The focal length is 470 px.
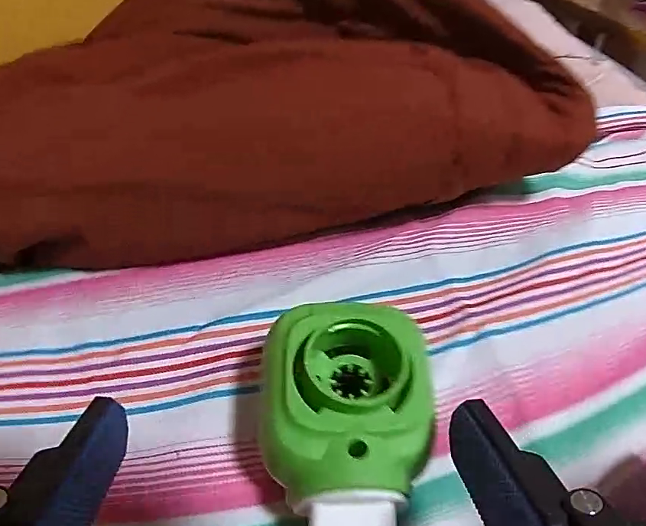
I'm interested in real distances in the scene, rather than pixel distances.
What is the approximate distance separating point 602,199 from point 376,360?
20.8 cm

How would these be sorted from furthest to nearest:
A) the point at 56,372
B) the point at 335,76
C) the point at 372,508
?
the point at 335,76
the point at 56,372
the point at 372,508

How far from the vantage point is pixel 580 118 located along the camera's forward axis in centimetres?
20.4

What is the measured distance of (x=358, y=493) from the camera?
10.2 cm

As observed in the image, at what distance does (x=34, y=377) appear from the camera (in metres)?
0.151

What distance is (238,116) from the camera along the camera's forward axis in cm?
18.8

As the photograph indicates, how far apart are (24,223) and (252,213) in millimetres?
103

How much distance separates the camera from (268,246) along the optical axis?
0.207 meters

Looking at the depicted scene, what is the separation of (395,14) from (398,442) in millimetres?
253

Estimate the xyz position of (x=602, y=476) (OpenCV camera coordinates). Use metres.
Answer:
(0.103, 0.076, 0.136)

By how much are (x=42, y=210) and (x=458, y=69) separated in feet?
0.678

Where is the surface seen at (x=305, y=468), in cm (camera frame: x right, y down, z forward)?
(-0.4, 5.0, 10.7)

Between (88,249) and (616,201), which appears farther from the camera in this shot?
(616,201)

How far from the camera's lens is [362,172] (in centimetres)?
19.1

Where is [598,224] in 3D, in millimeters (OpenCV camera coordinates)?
(155, -22, 232)

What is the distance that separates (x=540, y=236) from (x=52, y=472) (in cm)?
22.6

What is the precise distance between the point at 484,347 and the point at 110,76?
24.7 centimetres

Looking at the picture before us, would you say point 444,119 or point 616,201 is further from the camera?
point 616,201

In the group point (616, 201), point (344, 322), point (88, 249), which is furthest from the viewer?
point (616, 201)

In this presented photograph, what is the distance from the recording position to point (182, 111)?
19.1 centimetres

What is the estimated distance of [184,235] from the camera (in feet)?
0.617

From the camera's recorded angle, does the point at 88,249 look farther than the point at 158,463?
Yes

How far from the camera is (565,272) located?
0.205m
